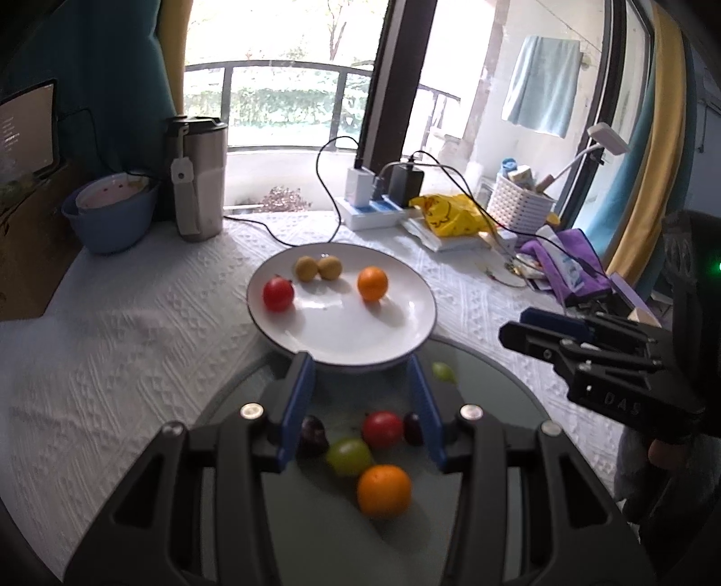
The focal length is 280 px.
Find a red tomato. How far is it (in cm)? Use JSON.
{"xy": [278, 294], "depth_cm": 24.1}
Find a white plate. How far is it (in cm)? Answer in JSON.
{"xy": [361, 343], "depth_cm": 24.1}
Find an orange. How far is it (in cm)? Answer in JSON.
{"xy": [373, 283], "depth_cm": 27.4}
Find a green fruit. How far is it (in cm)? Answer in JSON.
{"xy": [349, 456], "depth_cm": 14.4}
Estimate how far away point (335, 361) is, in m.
0.220
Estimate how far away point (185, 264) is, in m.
0.288
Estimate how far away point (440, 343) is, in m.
0.263
